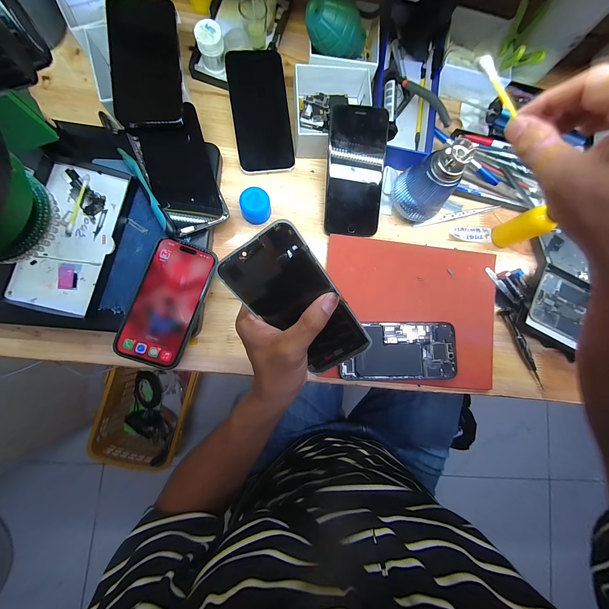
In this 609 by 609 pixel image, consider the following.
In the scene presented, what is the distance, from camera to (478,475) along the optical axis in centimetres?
102.6

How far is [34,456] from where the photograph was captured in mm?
813

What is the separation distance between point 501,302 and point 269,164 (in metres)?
0.392

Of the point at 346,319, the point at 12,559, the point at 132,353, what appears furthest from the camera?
the point at 12,559

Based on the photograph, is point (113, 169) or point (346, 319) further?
point (113, 169)

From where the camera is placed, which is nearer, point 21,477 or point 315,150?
point 315,150

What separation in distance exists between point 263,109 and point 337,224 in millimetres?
178

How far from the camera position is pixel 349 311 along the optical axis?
239 millimetres

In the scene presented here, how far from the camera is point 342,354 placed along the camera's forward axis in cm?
26.4

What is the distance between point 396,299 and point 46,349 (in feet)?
1.458

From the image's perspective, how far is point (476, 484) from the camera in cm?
101.1

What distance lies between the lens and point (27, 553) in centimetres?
79.5

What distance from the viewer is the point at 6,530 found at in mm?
788

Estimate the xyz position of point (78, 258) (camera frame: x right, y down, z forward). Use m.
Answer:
(-0.264, -0.054, 0.300)

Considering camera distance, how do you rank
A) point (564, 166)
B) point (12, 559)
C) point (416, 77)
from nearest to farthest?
1. point (564, 166)
2. point (416, 77)
3. point (12, 559)

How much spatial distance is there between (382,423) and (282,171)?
494mm

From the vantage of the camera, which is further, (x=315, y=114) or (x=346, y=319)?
(x=315, y=114)

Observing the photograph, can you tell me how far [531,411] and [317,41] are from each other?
1.414 metres

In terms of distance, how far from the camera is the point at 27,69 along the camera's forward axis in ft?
0.460

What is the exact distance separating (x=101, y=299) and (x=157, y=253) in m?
0.083

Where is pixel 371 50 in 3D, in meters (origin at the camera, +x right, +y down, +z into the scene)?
(0.099, -0.376, 0.379)

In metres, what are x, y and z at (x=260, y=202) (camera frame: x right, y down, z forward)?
(-0.057, -0.131, 0.329)

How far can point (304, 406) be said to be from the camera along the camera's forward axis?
45.2 centimetres
